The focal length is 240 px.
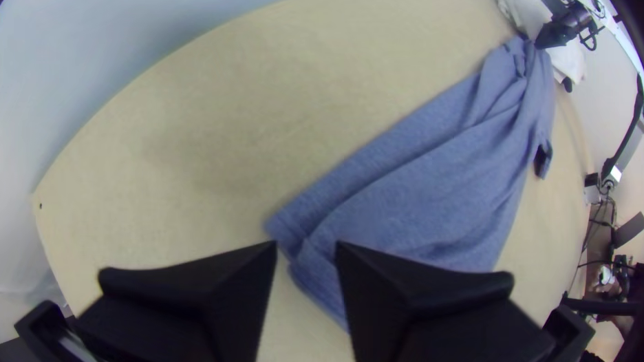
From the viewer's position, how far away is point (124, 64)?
0.166 m

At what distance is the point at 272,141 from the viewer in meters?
0.187

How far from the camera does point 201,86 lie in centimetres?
18.2

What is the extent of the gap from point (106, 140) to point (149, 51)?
0.111 meters

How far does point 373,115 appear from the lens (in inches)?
8.27

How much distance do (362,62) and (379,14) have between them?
9.9 cm

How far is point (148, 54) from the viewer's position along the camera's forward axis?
185 mm

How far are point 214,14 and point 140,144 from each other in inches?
6.89

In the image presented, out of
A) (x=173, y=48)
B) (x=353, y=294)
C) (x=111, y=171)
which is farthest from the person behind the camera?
(x=173, y=48)

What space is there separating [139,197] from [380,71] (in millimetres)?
258

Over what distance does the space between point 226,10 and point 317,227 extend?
0.883 feet

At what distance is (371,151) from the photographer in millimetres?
196

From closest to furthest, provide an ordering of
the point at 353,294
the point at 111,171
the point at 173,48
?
the point at 353,294 < the point at 111,171 < the point at 173,48

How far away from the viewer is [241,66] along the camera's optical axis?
193mm

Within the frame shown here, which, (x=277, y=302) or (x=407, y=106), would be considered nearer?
(x=277, y=302)

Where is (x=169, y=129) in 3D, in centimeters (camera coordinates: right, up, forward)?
(-13.0, 4.6, 17.1)

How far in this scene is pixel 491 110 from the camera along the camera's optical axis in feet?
0.766

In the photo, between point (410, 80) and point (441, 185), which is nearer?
point (441, 185)

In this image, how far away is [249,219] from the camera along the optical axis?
0.174m

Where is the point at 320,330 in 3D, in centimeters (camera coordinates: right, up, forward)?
(0.1, -12.4, 16.9)

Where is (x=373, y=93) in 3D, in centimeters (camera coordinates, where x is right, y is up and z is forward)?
(5.0, 8.4, 21.4)

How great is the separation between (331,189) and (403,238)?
7.2 centimetres
